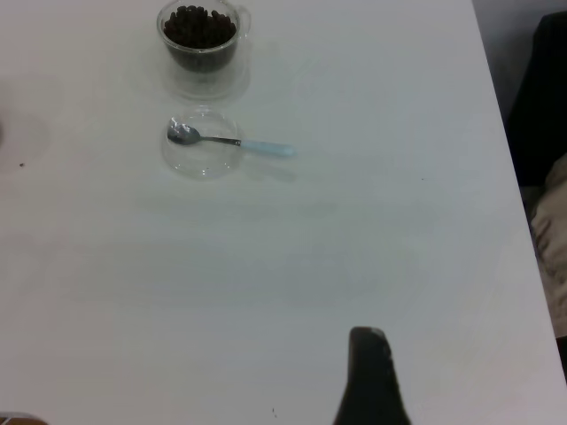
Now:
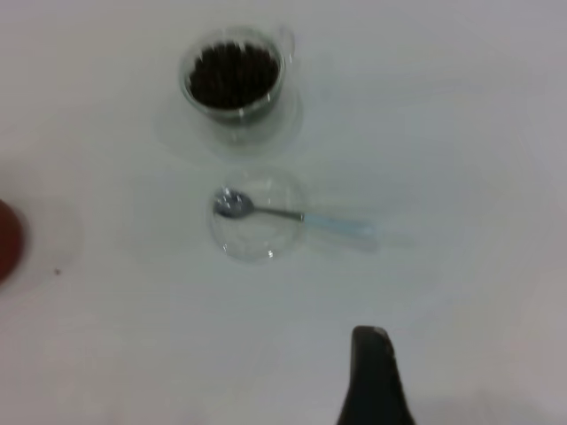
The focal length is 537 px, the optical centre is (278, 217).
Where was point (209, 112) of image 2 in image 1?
[177, 48]
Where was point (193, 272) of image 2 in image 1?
[142, 177]
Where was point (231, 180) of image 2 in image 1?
[184, 117]
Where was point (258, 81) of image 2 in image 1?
[219, 38]
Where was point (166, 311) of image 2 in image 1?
[114, 203]
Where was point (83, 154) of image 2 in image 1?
[58, 81]
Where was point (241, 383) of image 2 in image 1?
[172, 261]
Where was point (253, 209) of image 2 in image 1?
[200, 138]
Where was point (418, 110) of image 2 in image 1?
[340, 89]
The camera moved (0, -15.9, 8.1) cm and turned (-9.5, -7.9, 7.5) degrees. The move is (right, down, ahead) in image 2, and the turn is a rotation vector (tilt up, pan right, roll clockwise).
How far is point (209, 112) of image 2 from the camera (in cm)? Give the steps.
In image 1: (177, 48)
Lens distortion: small
With the camera's turn undone = (177, 48) rotated by (9.5, 7.9, -7.5) degrees = (220, -41)
Disparity in y = -41 - 112 = -153 px
Pixels from centre = -41 - 217 = -258 px
Depth = (focal length * move down - pixels from centre * move ahead) / disparity = (537 * (-15.9) - (-258) * 8.1) / (-153) = (-8538.3 - (-2089.8)) / (-153) = -6448.5 / (-153) = 42.1 cm
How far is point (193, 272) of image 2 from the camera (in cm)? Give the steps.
In image 1: (142, 177)
Lens distortion: small
With the camera's turn undone = (142, 177) rotated by (9.5, 7.9, -7.5) degrees = (206, 101)
Disparity in y = 101 - 272 = -171 px
Pixels from centre = 101 - 217 = -116 px
Depth = (focal length * move down - pixels from centre * move ahead) / disparity = (537 * (-15.9) - (-116) * 8.1) / (-171) = (-8538.3 - (-939.6)) / (-171) = -7598.7 / (-171) = 44.4 cm
